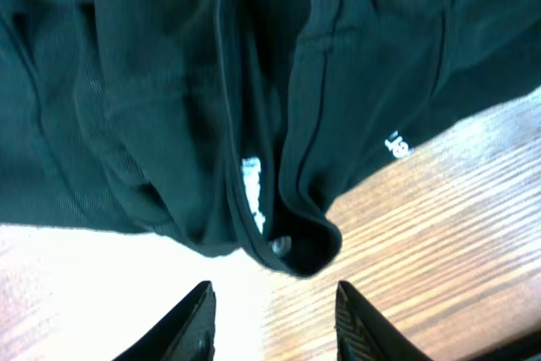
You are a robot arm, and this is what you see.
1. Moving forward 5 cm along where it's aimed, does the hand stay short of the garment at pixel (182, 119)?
Yes
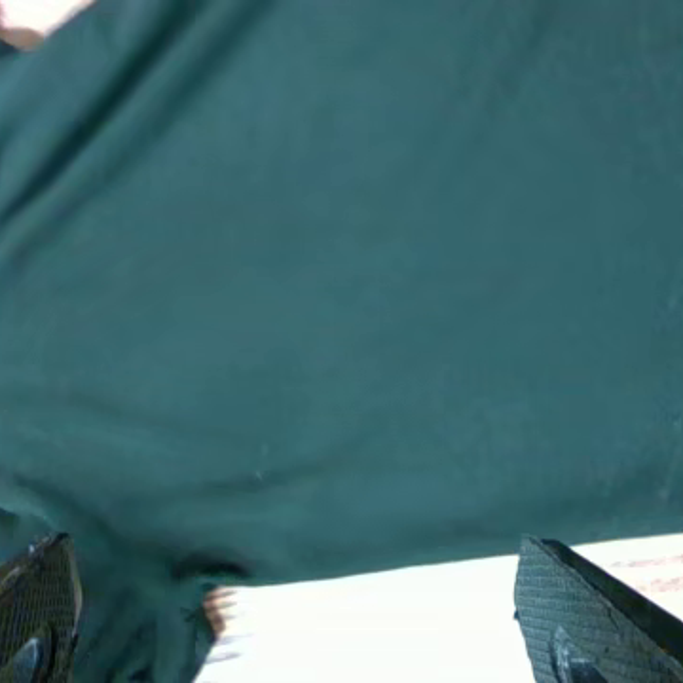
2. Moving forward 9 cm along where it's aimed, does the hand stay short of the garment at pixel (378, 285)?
Yes
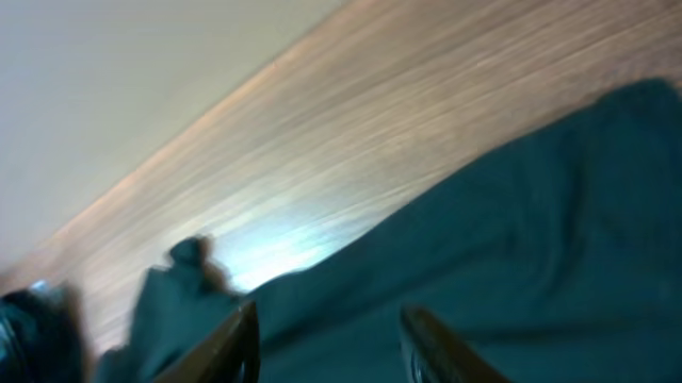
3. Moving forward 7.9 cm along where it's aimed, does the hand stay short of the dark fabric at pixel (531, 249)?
Yes
